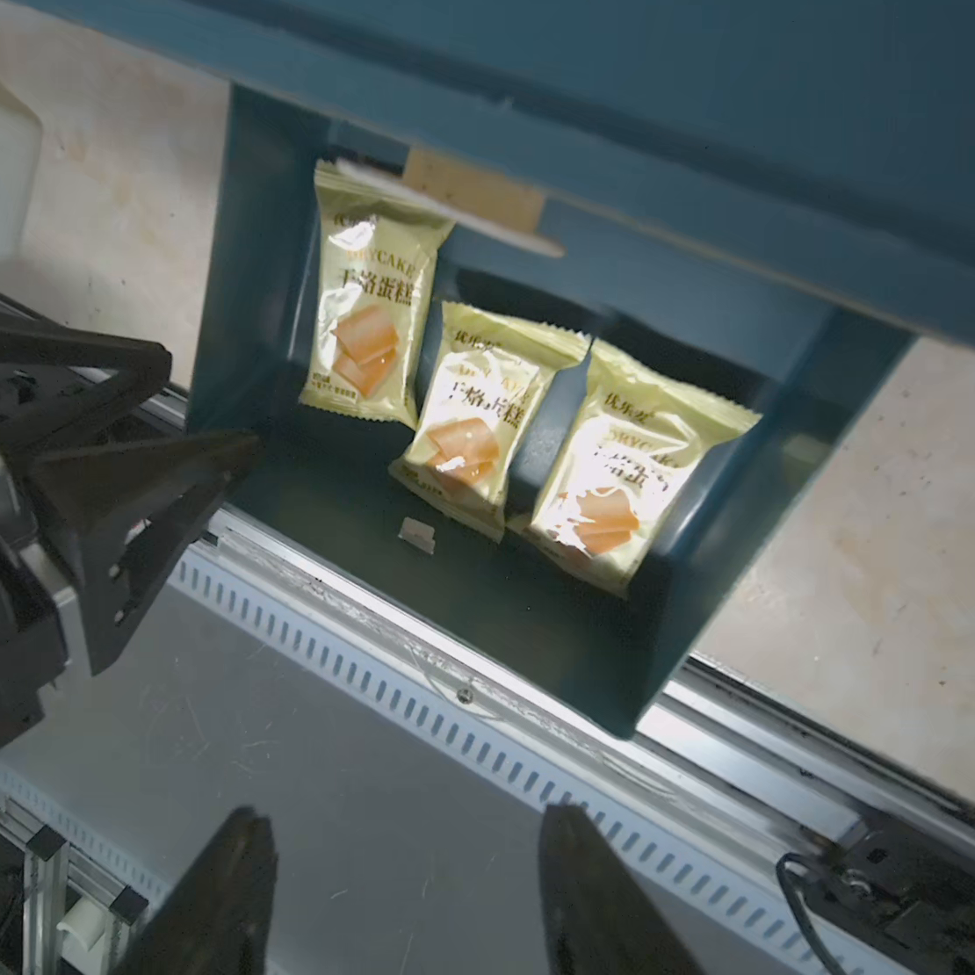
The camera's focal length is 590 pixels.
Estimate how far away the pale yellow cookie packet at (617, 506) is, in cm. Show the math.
Actual size: about 7.9 cm
Edge pixels: (584, 579), (676, 380)
Size in pixels = sqrt((676 - 584)^2 + (579 - 380)^2) = 219 px
Depth = focal length * actual size / size in pixels = 590 * 7.9 / 219 = 21.3 cm
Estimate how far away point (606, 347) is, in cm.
20.2
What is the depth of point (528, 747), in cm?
37.7
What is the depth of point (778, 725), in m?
0.311
